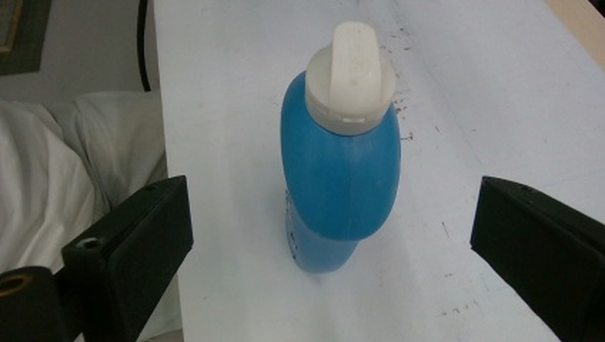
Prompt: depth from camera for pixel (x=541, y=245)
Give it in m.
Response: It's about 0.071 metres away.

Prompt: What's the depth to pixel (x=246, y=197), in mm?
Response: About 293 millimetres from the camera.

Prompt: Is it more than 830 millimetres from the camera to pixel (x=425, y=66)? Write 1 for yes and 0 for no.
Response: 0

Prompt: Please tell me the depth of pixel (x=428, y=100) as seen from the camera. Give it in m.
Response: About 0.342 metres from the camera.

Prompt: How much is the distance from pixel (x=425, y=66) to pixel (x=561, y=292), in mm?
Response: Roughly 342 millimetres.

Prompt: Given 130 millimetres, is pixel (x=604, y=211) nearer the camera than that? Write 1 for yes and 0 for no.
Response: 0

